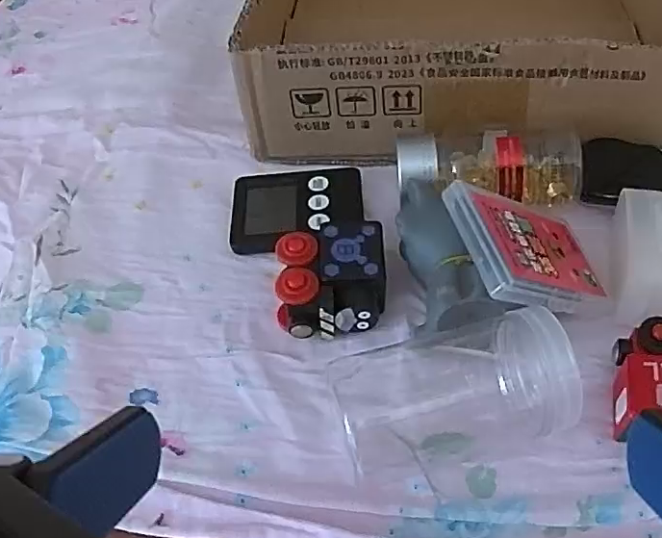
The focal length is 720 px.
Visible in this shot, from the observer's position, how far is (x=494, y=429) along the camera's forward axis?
0.933ft

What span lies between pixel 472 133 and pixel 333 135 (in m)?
0.08

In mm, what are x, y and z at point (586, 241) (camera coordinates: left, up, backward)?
(-128, 14, -344)

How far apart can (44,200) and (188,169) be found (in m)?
0.09

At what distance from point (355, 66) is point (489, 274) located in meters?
0.14

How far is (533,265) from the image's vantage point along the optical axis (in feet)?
0.92

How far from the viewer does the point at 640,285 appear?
0.929ft

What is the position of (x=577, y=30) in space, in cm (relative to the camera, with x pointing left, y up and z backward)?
(-16.6, 16.2, -44.7)

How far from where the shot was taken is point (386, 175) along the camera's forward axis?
0.39m

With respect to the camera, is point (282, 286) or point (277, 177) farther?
point (277, 177)

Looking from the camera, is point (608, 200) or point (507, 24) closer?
point (608, 200)

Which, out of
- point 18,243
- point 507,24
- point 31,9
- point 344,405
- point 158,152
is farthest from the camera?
point 31,9

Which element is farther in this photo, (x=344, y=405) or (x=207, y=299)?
(x=207, y=299)

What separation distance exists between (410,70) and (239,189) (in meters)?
0.11

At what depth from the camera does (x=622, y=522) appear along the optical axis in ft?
0.82

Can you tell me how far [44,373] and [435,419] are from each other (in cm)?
18.0

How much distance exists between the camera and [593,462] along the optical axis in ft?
0.89

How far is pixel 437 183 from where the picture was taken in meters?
0.34

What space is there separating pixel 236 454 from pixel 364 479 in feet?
0.18

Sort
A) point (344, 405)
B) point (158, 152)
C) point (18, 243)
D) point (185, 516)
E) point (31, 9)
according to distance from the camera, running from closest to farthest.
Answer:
1. point (185, 516)
2. point (344, 405)
3. point (18, 243)
4. point (158, 152)
5. point (31, 9)

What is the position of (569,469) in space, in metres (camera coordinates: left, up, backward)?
(-0.094, -0.081, -0.269)

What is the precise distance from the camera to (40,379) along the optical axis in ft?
1.03

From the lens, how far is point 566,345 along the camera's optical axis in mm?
266
